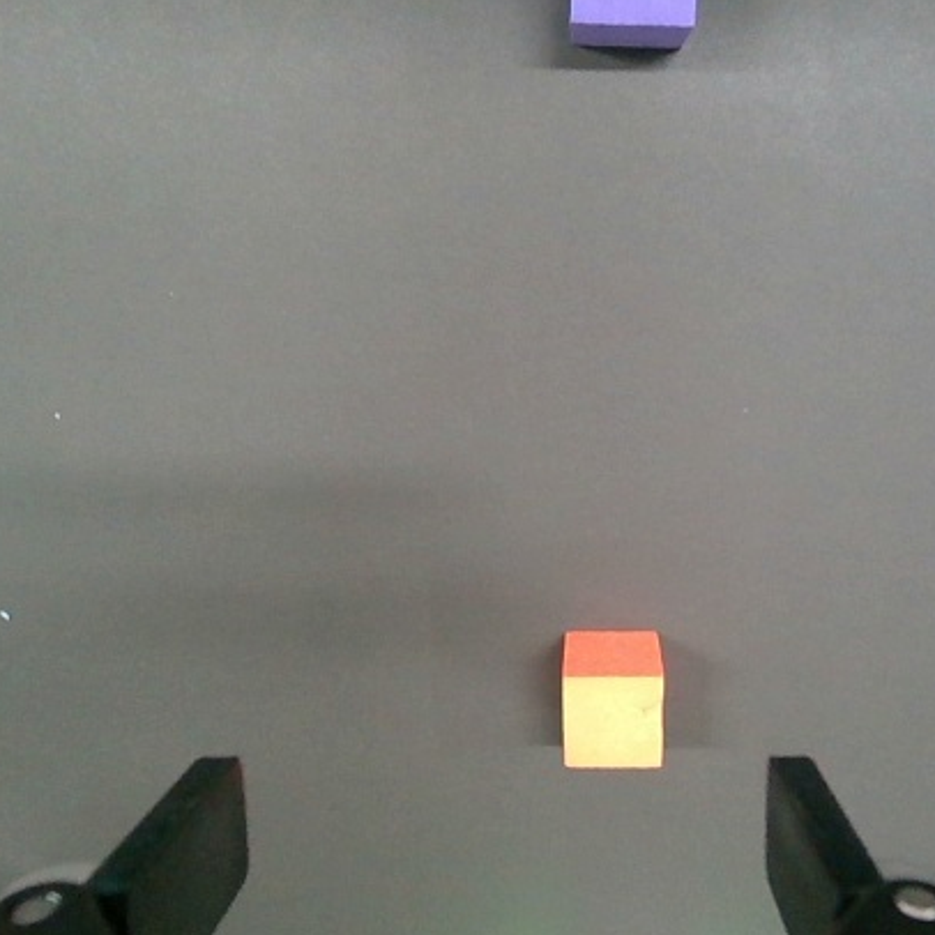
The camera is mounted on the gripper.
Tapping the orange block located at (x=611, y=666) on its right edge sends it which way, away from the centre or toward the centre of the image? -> toward the centre
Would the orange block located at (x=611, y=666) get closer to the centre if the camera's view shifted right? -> yes
